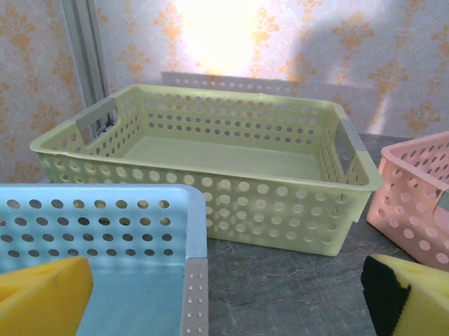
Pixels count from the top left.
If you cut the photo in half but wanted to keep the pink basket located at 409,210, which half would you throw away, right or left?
left
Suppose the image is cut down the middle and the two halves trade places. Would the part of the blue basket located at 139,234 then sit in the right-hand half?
yes
